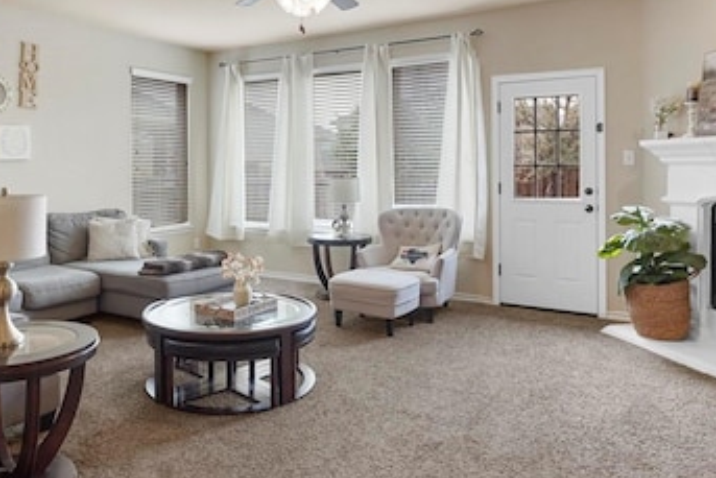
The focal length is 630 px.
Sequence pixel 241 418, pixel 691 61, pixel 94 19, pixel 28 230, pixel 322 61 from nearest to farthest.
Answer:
pixel 28 230, pixel 241 418, pixel 691 61, pixel 94 19, pixel 322 61

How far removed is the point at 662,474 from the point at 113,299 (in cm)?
395

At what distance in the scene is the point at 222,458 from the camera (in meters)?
2.89

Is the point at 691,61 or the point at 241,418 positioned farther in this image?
the point at 691,61

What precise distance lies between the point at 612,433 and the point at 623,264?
2.42 meters

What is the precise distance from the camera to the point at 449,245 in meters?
5.59

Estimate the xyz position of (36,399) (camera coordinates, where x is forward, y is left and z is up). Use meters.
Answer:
(2.41, 1.24, -0.61)

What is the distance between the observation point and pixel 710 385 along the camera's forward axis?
3.99m

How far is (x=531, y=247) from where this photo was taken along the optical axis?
5.74 meters

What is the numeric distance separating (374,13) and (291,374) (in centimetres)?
352

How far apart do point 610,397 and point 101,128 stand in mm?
4925

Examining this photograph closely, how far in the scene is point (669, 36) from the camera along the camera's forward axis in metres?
4.80

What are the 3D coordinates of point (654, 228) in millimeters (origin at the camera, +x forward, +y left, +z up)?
(4634, -2059, 101)

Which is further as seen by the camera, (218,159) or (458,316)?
(218,159)

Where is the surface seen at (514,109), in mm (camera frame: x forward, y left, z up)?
(5685, -1394, 1182)

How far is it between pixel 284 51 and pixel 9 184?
3136 mm

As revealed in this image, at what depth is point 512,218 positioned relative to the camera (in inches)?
228

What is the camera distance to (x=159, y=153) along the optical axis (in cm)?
681

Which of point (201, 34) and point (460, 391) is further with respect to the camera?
point (201, 34)

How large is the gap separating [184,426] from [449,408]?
138 cm

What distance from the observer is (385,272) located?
5.23 meters

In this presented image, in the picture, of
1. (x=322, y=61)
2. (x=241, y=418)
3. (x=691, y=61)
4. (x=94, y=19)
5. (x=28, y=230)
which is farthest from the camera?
(x=322, y=61)

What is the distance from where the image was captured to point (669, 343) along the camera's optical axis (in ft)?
15.3
